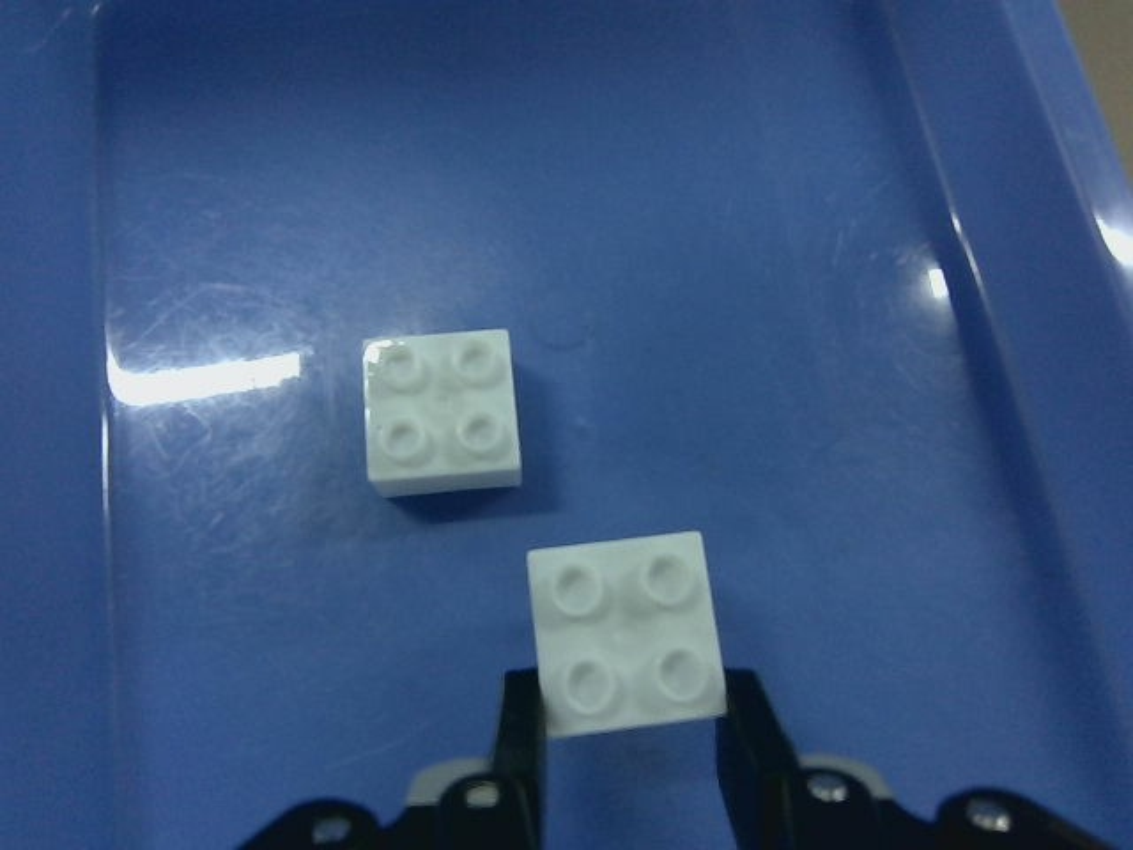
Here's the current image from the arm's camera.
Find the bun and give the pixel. I don't see the bun anywhere in the frame.
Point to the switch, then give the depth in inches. I don't see a switch.
At which pixel can you see the resting block, and how far away, in inches? (441, 408), 6.8in
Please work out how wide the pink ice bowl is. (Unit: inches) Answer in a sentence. The camera can't see the pink ice bowl from here.
Point to the held block. (629, 633)
